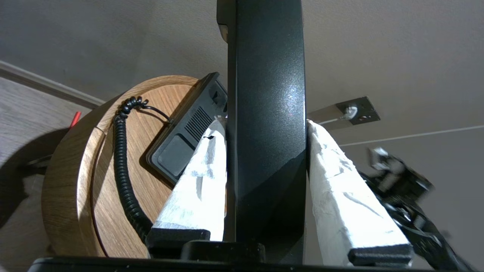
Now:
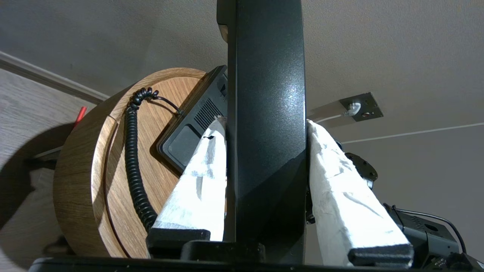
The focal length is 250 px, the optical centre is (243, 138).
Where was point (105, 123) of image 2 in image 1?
[92, 135]
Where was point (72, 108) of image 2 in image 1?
[66, 114]
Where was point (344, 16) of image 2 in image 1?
[338, 21]
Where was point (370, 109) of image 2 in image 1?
[367, 113]
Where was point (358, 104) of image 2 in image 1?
[354, 108]
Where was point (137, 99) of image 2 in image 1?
[126, 108]
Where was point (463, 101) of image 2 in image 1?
[461, 105]
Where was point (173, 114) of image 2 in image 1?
[164, 123]
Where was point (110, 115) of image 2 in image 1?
[97, 127]
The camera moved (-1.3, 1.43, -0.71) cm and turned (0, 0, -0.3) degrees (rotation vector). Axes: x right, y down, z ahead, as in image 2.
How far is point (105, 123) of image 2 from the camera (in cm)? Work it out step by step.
Same point in image 1: (92, 135)
Lens distortion: small
With the camera's turn undone = (92, 135) rotated by (0, 0, 0.3) degrees = (92, 134)
Shift in x = 92 − 105 = -13 px
Pixels from centre = 92 − 243 = -151 px
Depth = (focal length × move right − pixels from centre × move ahead) / shift = (250 × (-1.3) − (-151) × (-0.71)) / (-13) = (-325 − 107.21) / (-13) = -432.21 / (-13) = 33.2 cm
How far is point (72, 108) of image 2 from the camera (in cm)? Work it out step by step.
Same point in image 1: (66, 114)
Lens distortion: small
With the camera's turn undone = (66, 114) rotated by (0, 0, 0.3) degrees = (66, 113)
Shift in x = 66 − 72 = -6 px, too small to triangulate
Estimated depth ≈ 80.5 cm
